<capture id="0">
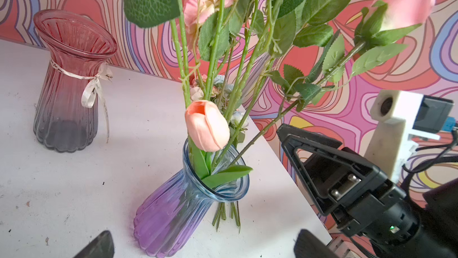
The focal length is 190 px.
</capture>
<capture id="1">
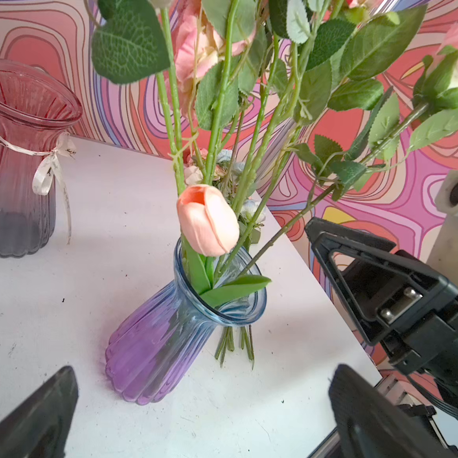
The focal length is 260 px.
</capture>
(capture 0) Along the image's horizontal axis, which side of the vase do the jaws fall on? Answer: right
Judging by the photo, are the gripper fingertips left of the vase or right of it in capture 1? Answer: right
